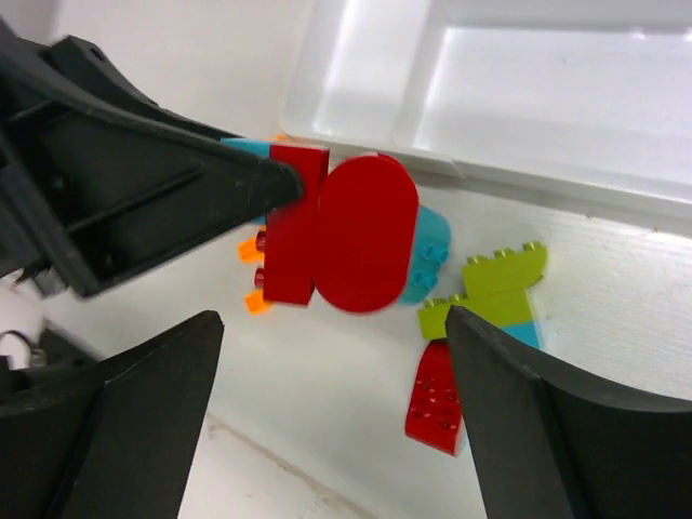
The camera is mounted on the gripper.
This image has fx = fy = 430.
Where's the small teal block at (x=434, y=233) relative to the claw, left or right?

right

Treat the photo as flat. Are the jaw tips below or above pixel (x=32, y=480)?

above

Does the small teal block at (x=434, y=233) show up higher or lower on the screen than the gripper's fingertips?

higher

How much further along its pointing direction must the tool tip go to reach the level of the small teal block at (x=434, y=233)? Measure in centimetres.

about 8.8 cm

